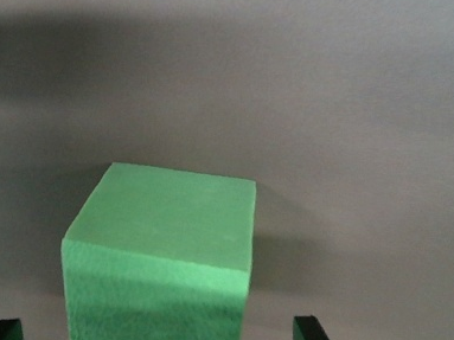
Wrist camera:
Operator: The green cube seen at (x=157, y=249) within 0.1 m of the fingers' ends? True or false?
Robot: true
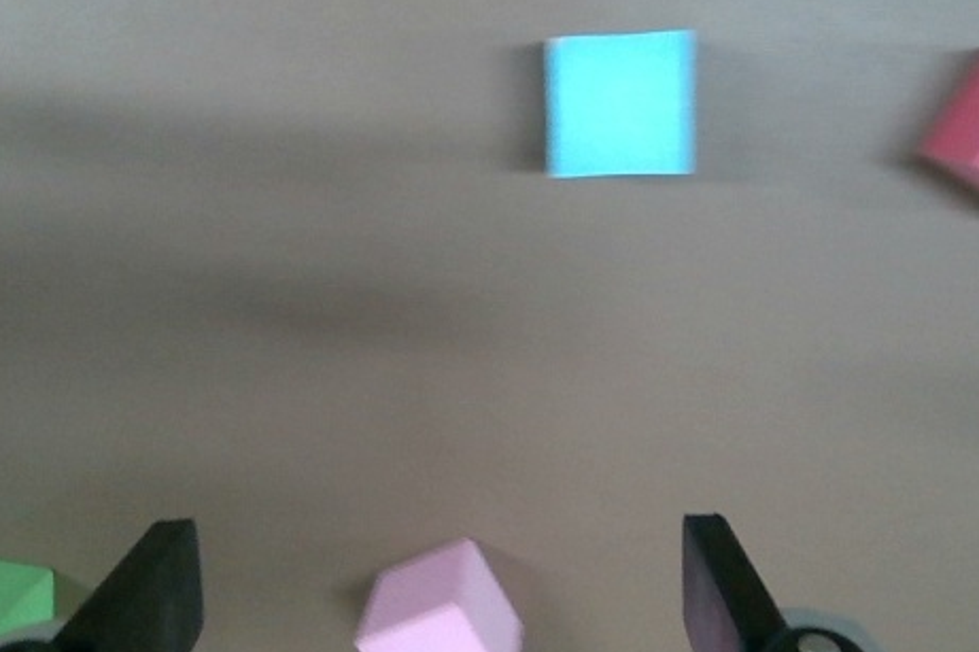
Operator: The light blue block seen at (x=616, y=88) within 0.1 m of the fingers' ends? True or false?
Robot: false
